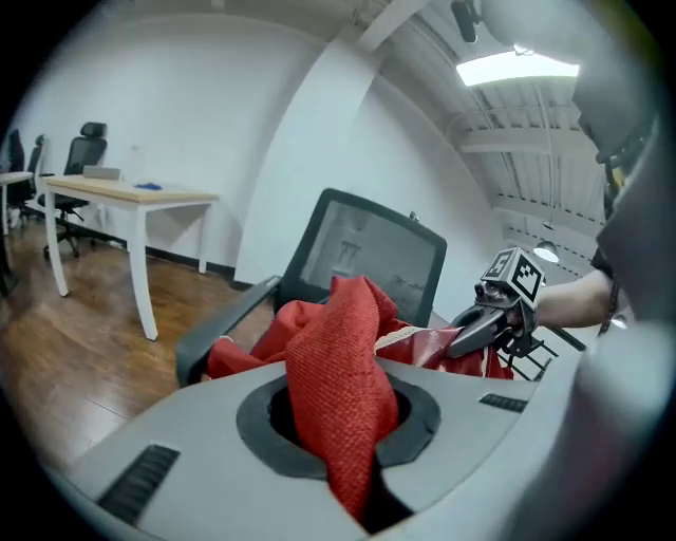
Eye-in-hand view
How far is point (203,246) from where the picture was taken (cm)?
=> Roughly 128.8 cm from the viewpoint.
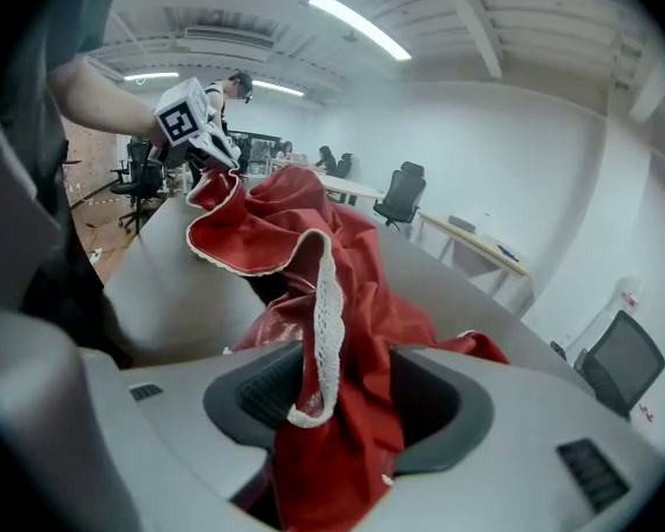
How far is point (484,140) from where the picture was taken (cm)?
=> Roughly 134.2 cm from the viewpoint.
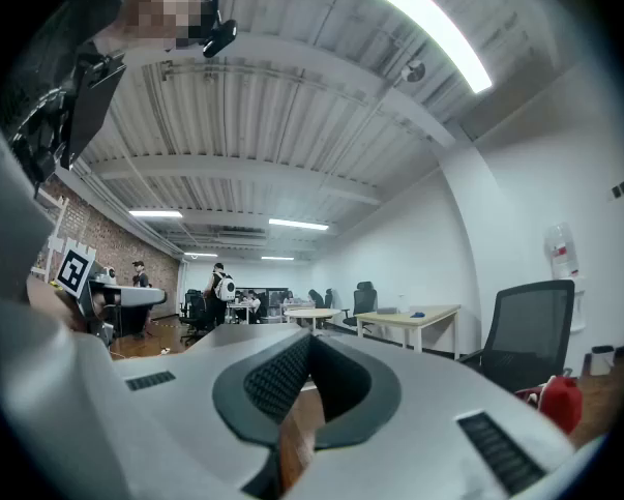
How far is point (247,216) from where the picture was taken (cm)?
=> Roughly 356.7 cm from the viewpoint.
